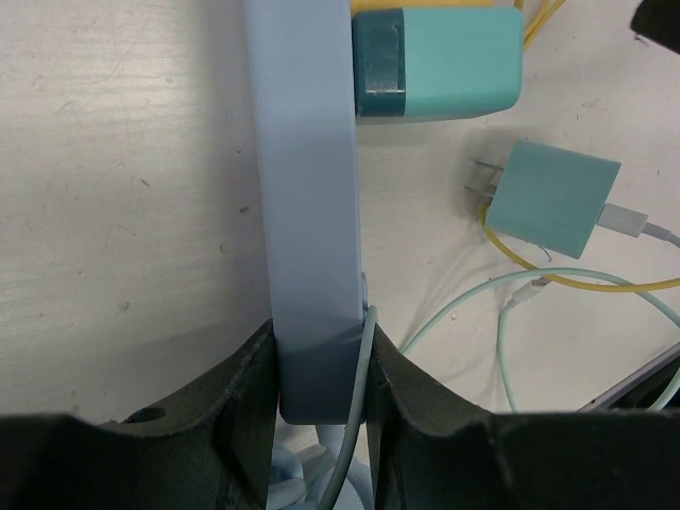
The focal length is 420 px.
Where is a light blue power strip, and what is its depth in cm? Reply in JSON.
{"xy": [303, 213], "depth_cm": 11.3}
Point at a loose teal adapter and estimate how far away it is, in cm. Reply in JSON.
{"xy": [558, 200], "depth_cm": 17.7}
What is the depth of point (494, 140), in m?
0.20
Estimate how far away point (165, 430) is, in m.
0.06
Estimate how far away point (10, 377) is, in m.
0.12
